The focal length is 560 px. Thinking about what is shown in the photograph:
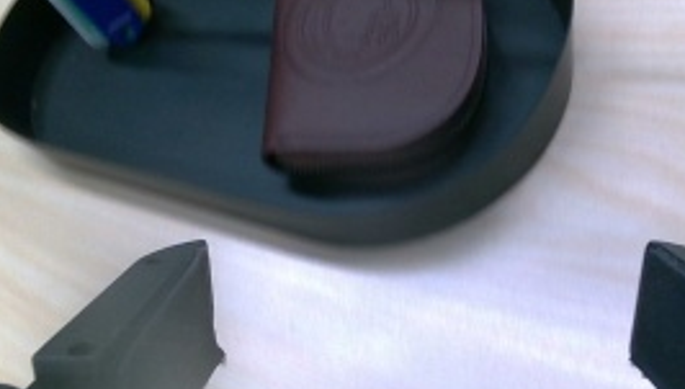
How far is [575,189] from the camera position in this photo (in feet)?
0.62

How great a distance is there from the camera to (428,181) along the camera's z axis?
8.08 inches

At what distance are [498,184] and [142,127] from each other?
17.9 cm

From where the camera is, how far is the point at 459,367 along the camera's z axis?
0.17 metres

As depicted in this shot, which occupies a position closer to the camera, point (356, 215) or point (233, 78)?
point (356, 215)

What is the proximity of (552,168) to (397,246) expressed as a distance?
0.200 feet

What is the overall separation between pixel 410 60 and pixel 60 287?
0.18 m

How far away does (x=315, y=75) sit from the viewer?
214mm

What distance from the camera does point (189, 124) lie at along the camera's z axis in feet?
0.88

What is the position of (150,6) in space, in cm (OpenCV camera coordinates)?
(-10.3, -10.1, 31.5)

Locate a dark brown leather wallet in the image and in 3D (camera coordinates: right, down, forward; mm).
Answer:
(374, 45), at (12, -55, 211)

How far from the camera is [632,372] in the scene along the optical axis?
0.15 m

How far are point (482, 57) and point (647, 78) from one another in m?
0.06

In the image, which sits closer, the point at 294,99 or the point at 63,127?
the point at 294,99

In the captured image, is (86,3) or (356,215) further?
(86,3)

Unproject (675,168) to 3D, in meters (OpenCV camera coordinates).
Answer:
(0.110, -0.009, 0.179)

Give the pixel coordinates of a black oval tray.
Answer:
[549,70]

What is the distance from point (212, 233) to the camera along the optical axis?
9.24 inches

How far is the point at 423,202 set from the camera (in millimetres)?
177
